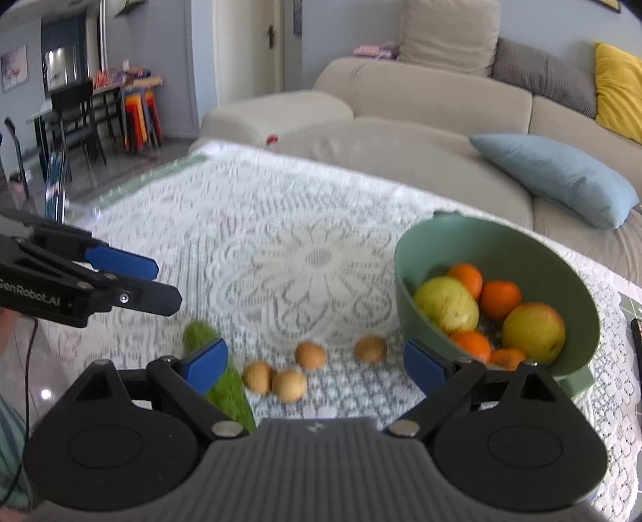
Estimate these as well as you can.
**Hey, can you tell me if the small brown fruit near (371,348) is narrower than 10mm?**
no

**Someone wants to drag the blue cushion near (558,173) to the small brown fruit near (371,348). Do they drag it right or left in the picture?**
left

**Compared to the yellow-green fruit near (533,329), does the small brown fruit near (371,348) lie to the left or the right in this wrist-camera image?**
left

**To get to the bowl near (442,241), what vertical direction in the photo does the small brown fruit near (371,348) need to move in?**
up

